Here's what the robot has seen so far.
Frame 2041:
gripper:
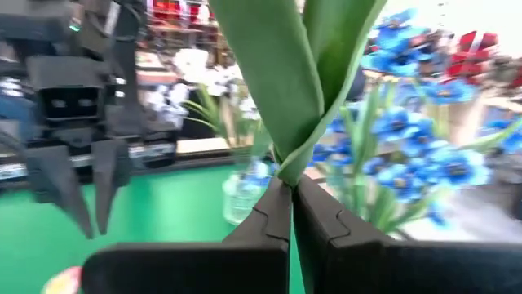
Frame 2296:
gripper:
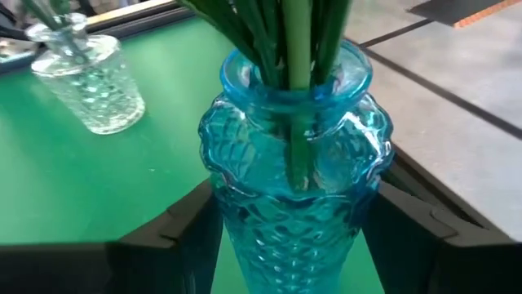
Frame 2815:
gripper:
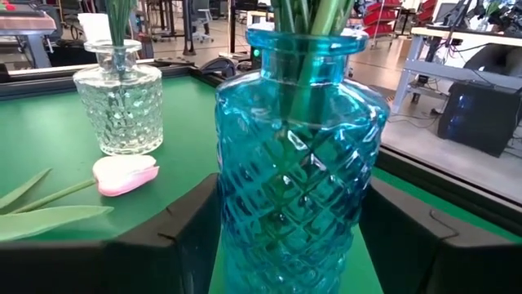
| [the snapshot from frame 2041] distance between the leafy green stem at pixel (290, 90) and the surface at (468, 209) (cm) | 284.0 |
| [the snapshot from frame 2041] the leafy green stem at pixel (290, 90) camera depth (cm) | 8.5 |
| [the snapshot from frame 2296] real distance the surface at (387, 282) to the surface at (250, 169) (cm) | 5.7 |
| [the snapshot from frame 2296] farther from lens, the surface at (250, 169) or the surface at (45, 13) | surface at (45, 13) |
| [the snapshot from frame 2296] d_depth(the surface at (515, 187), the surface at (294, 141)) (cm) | 98.5 |
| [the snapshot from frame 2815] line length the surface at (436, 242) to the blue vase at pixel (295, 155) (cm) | 4.1 |
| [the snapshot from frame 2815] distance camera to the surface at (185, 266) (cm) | 6.7 |
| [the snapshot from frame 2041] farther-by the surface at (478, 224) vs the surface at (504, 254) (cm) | 200.5 |
